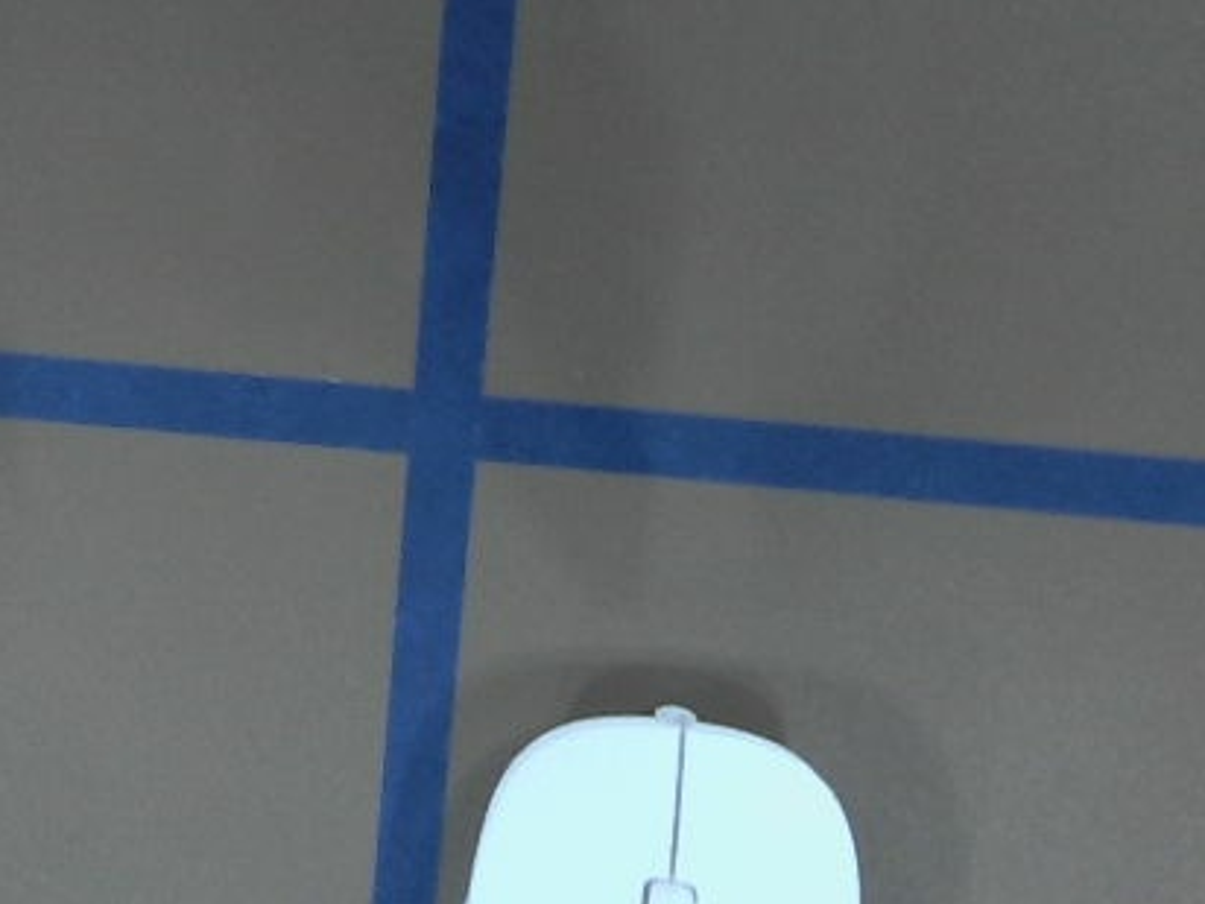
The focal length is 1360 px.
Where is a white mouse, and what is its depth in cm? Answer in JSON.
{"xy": [662, 902], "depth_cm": 18.8}
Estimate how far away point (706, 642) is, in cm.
20.4
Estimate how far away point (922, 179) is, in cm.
18.9
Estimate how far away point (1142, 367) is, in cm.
19.3
